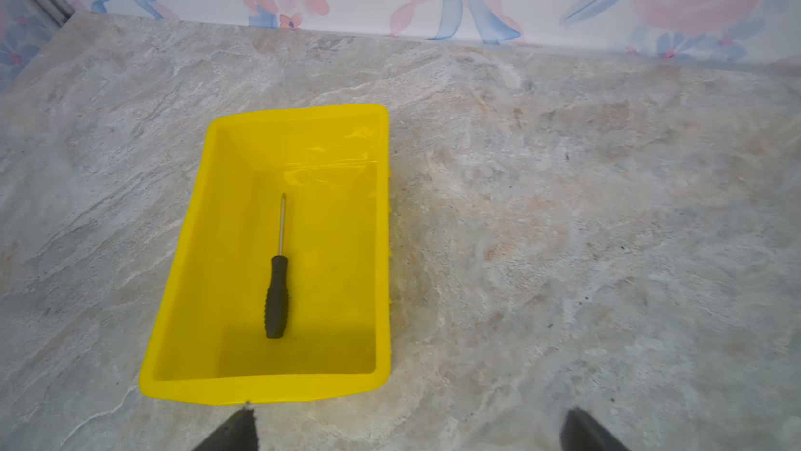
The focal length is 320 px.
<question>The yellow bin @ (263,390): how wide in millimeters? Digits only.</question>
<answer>178</answer>
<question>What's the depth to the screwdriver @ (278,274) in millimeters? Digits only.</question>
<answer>314</answer>
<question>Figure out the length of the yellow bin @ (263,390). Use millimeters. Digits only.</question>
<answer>249</answer>
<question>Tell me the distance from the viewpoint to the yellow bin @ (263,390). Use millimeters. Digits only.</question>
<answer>233</answer>
